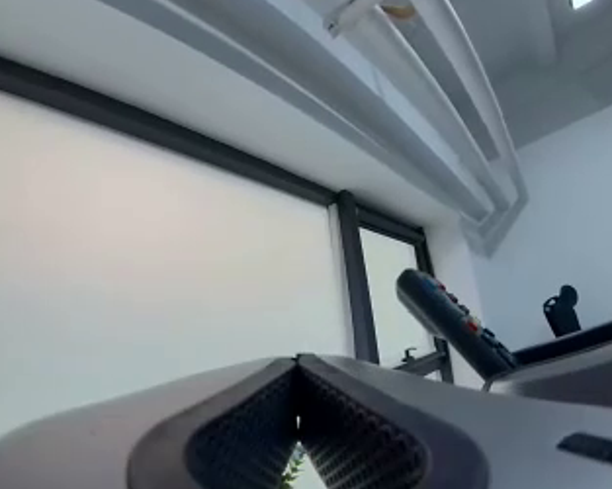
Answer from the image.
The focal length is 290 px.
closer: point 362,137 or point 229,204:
point 229,204
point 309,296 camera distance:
115.6cm
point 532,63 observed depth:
230.0cm
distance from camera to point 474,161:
163.9cm
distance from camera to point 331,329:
119.0cm
